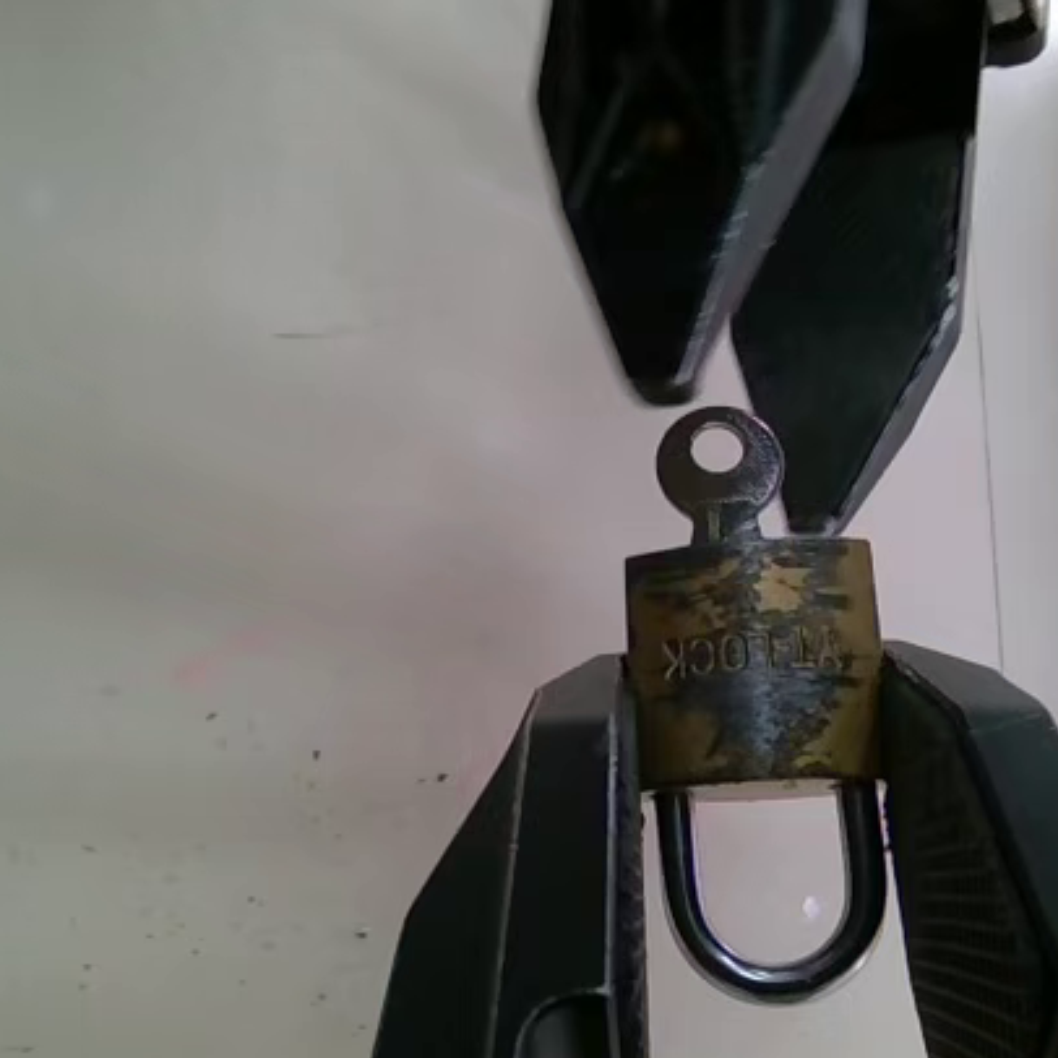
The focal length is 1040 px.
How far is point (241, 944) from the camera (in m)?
0.152
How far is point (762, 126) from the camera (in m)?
0.073
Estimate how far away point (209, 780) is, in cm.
15.4
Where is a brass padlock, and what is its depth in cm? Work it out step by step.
Pixel: (754, 631)
Edges: (748, 416), (766, 1000)
Apparent size = sqrt((766 - 748)^2 + (1000 - 416)^2) = 584 px
Actual size ≈ 5.5 cm
Distance = focal length * actual size / apparent size = 1040 * 5.5 / 584 = 9.8 cm
